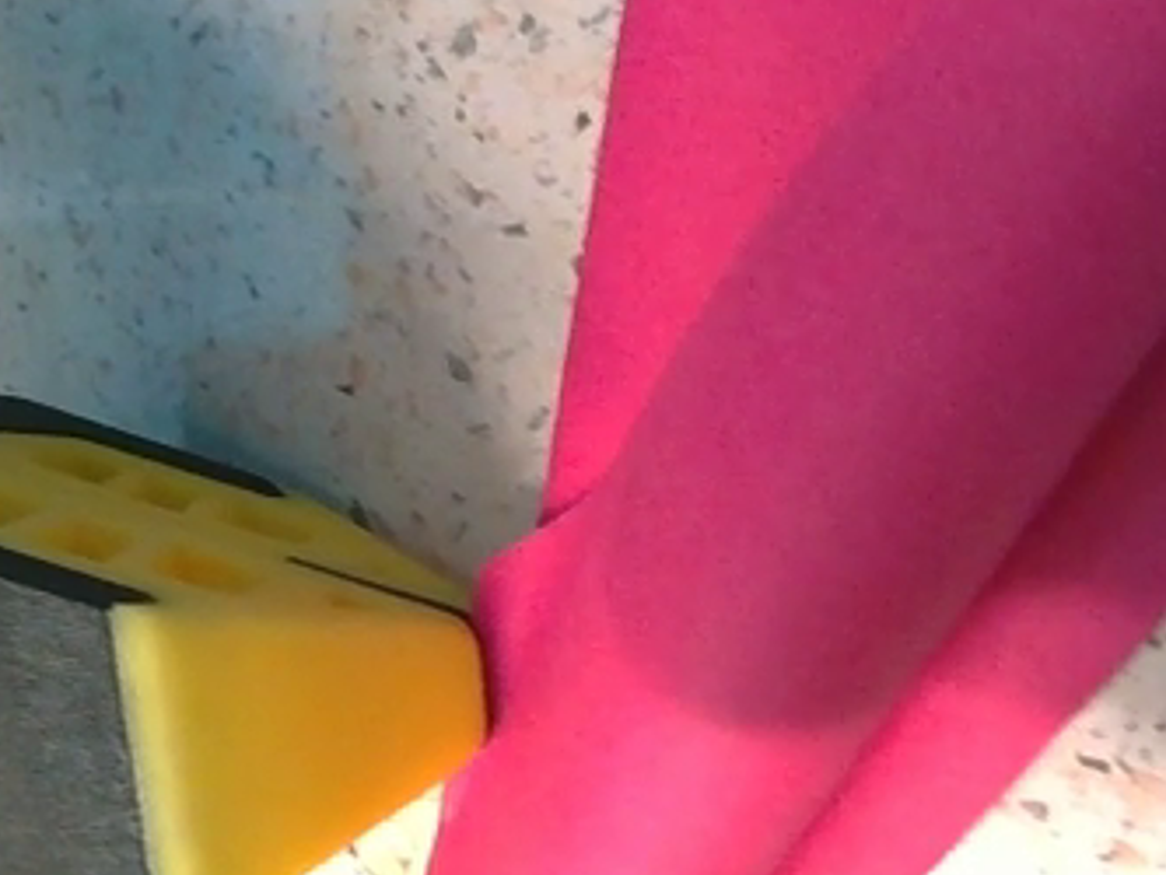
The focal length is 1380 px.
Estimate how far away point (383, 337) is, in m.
0.162
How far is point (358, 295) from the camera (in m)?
0.164
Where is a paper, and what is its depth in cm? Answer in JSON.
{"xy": [894, 159], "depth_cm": 9.7}
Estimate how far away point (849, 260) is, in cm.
10.0
